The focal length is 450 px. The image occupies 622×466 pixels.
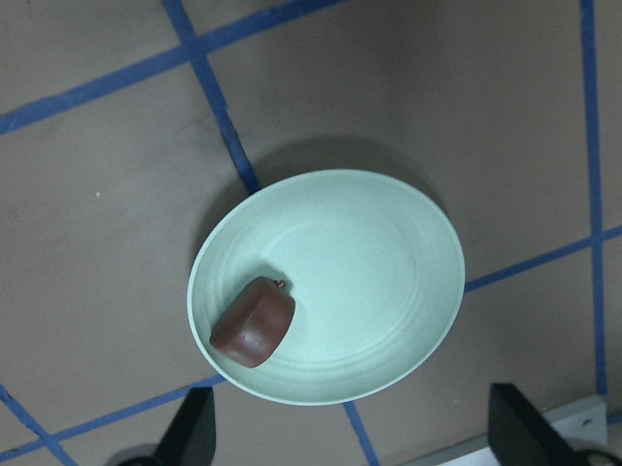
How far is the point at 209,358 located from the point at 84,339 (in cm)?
9.6

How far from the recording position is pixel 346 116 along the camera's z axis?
0.29m

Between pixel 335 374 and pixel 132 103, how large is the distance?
253 millimetres

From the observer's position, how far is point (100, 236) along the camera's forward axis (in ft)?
0.98

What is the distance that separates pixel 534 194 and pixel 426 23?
153mm

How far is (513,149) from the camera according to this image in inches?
12.53

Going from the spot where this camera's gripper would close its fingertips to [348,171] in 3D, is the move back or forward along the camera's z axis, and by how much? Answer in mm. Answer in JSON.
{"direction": "forward", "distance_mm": 118}

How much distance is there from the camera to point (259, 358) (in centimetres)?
30.6

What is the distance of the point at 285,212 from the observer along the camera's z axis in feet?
1.01

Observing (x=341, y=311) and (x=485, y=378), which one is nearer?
(x=341, y=311)

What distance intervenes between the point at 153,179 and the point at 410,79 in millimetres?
176

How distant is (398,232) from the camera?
1.078 feet

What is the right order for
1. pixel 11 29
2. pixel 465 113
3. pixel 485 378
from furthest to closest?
pixel 485 378, pixel 465 113, pixel 11 29

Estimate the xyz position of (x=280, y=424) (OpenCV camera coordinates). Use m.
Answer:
(-0.031, 0.172, 0.401)

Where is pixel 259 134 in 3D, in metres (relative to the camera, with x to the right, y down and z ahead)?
(-0.036, -0.062, 0.286)

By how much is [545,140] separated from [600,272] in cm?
14.1

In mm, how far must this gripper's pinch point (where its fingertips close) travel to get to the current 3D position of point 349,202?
171

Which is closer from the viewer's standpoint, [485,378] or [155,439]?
[155,439]

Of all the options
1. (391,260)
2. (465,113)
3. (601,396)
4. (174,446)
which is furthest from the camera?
(601,396)

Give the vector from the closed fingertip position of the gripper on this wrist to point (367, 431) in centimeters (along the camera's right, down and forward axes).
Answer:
(3.8, 12.9, 26.2)

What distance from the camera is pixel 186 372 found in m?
0.36

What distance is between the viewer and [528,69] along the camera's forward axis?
0.966 feet

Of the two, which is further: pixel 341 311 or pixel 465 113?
pixel 341 311

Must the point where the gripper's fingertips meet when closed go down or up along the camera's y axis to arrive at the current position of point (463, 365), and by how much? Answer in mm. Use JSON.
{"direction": "down", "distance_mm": 62}

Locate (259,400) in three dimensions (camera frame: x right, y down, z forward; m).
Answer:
(-0.048, 0.144, 0.385)

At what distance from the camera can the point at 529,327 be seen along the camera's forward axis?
1.301ft

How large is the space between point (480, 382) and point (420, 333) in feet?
0.35
